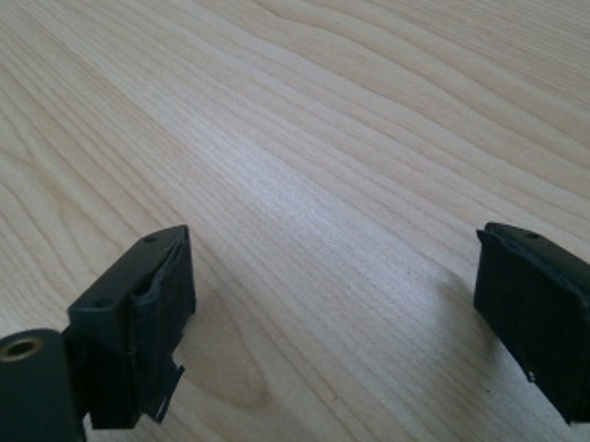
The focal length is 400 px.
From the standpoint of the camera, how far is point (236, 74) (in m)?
0.147

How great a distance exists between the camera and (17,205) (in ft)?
0.395

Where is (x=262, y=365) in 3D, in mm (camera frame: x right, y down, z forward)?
(-8, 35, 97)

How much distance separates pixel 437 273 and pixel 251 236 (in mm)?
52

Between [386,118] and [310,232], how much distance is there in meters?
0.051

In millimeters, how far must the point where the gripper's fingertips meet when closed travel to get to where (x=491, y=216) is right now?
48

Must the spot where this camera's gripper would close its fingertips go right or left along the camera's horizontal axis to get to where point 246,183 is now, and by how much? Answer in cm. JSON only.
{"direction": "left", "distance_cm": 2.6}

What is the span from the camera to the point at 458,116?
0.136 meters

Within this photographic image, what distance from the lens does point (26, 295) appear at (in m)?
0.106

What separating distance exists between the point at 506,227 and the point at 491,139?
57 mm

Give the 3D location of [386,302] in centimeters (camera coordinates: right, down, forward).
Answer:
(2.4, 2.1, 10.4)

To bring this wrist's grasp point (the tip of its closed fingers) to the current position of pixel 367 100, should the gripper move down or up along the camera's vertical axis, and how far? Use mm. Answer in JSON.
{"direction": "up", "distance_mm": 49}

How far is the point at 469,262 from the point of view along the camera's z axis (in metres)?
0.110

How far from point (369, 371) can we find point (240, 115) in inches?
3.58

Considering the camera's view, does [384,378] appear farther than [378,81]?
No

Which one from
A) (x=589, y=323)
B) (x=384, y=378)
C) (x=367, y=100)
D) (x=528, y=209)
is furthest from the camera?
(x=367, y=100)

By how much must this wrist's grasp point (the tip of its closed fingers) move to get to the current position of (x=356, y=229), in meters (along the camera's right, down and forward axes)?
(0.007, -0.004, 0.003)

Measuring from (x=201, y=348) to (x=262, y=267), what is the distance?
2.6 cm

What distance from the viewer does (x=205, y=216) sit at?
0.386 ft

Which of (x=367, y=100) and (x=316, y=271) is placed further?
(x=367, y=100)

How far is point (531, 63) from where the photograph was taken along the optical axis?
0.148 meters

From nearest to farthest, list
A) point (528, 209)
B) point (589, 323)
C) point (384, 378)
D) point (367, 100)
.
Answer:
1. point (589, 323)
2. point (384, 378)
3. point (528, 209)
4. point (367, 100)

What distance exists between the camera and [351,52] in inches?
6.00

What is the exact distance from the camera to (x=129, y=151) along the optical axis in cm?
13.0

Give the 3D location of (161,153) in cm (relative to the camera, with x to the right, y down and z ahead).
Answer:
(-4.3, -2.2, 12.9)
